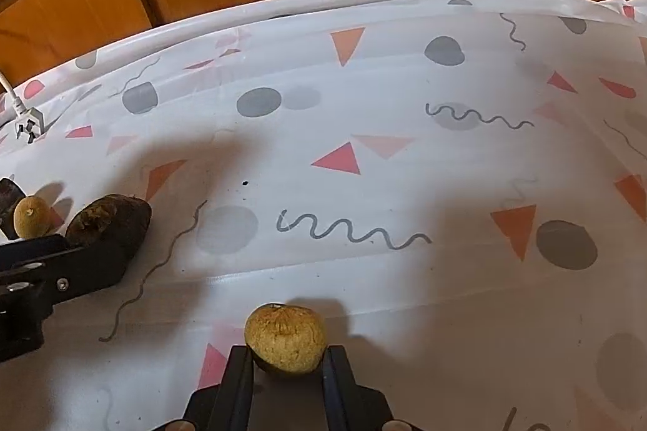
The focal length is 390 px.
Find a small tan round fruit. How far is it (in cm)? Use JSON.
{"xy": [282, 335], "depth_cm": 11.6}
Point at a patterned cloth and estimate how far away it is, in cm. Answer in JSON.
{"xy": [532, 211], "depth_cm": 15.0}
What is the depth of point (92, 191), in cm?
22.7
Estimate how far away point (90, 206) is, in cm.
17.3
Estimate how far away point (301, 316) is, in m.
0.12
